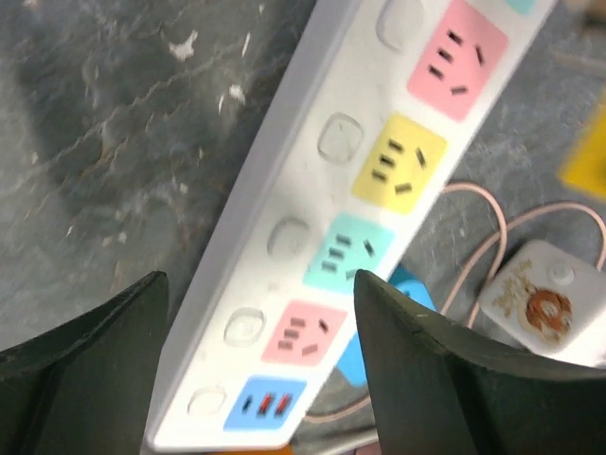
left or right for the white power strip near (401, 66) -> Right
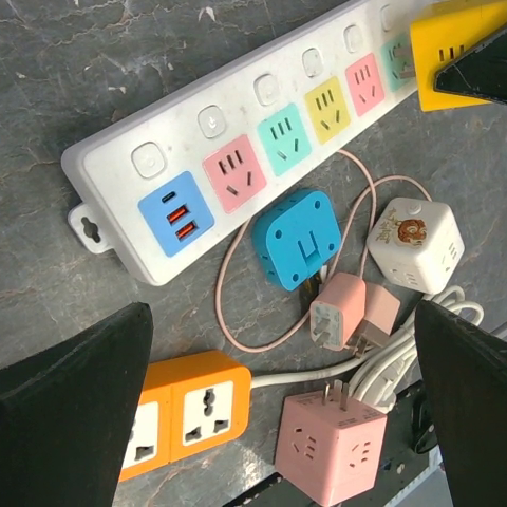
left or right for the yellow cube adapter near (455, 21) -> Right
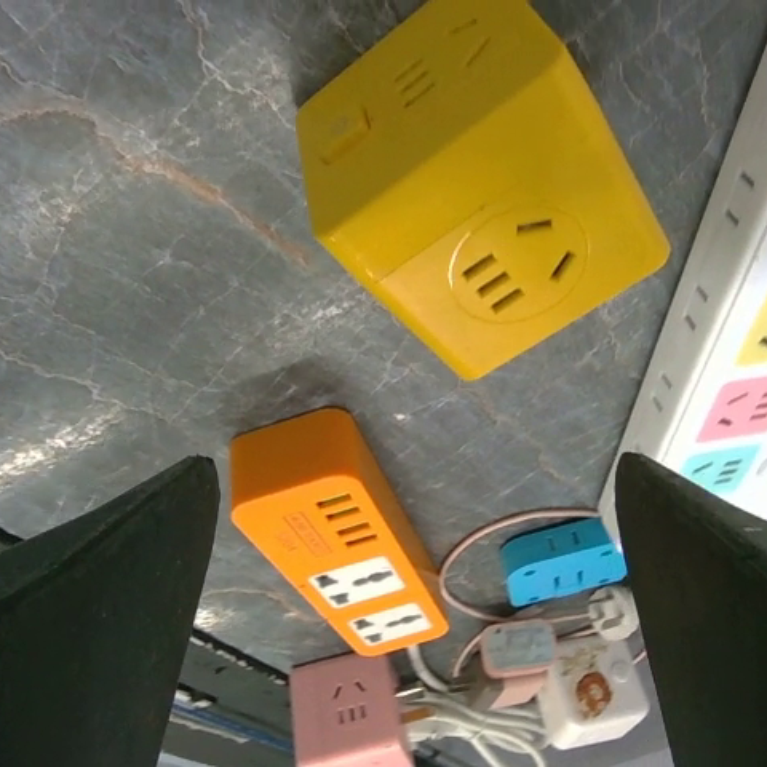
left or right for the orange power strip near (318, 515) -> Left
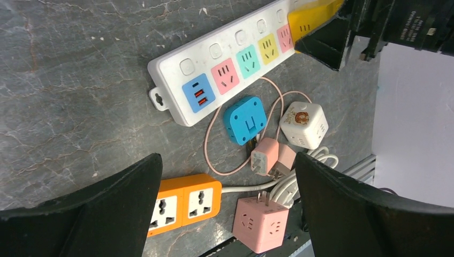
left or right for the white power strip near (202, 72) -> Left
